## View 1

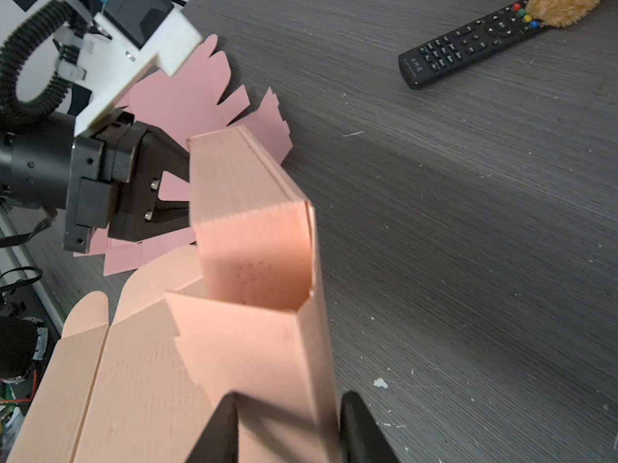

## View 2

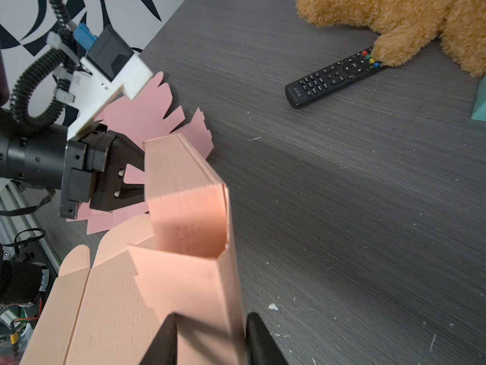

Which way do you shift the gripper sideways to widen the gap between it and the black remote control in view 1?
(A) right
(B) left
B
